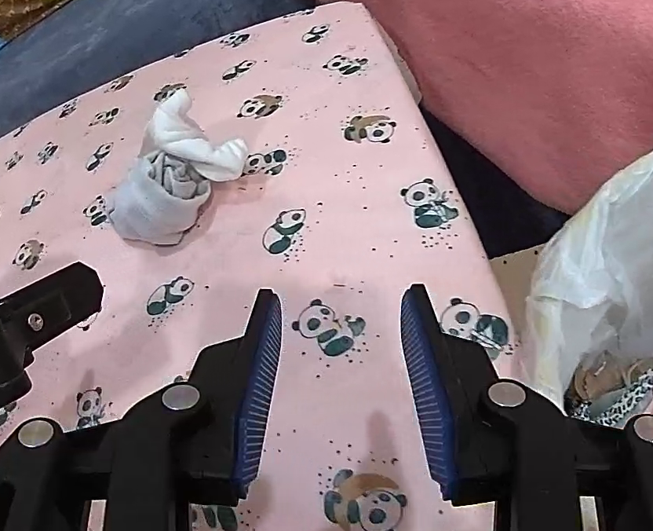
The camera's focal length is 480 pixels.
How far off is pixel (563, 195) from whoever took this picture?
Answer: 41.3 centimetres.
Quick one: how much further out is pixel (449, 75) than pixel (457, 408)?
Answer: 39.2 centimetres.
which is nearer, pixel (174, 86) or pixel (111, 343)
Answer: Pixel (111, 343).
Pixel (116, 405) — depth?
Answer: 24.5 centimetres.
